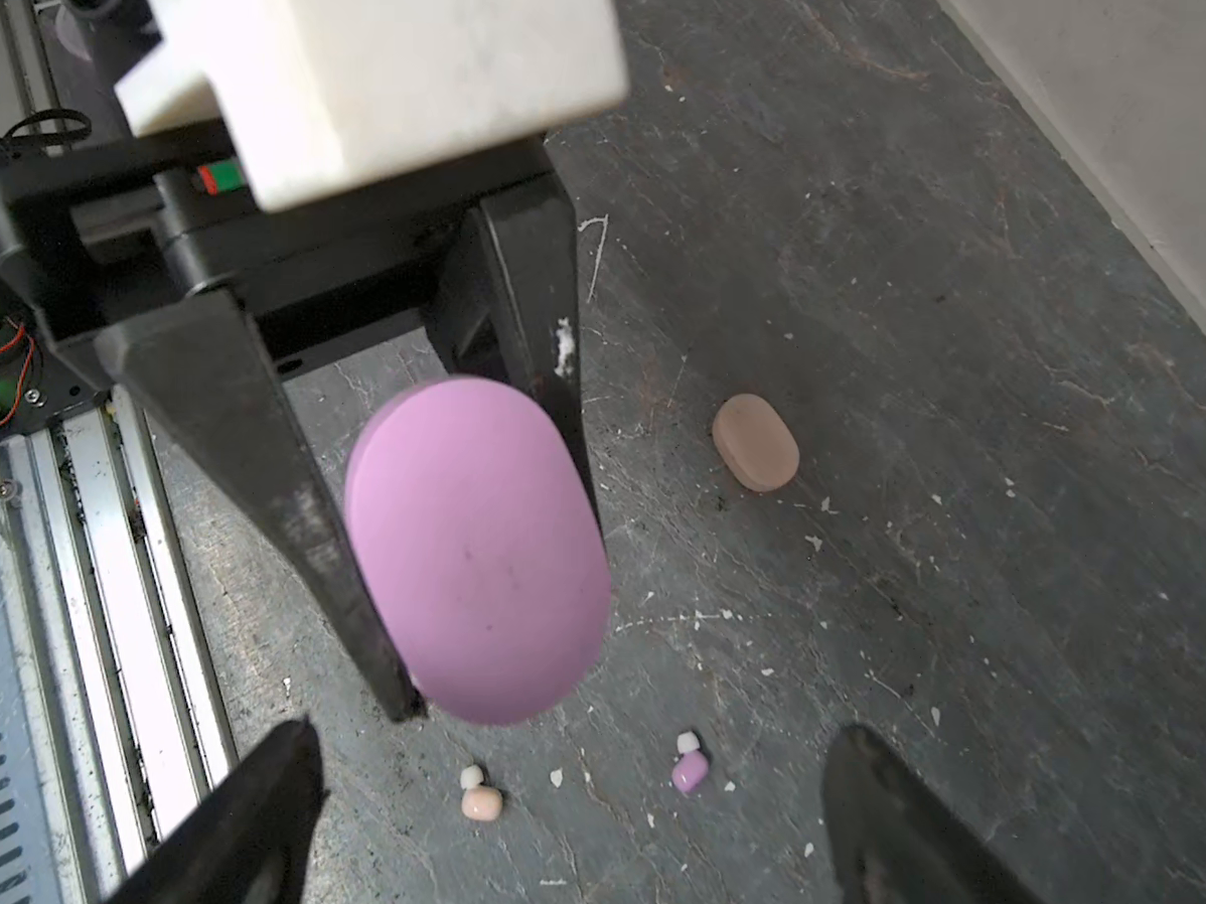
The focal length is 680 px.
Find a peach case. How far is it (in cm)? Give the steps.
Position in the image: (753, 441)
Endpoints: (724, 462), (785, 424)
Span in the image = √((785 - 724)² + (462 - 424)²) = 72 px
Actual span ≈ 4.7 cm
Distance = focal length · actual span / span in the image = 680 · 4.7 / 72 = 44.4 cm
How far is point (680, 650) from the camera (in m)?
0.401
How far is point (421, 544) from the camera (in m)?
0.112
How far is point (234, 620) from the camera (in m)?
0.389
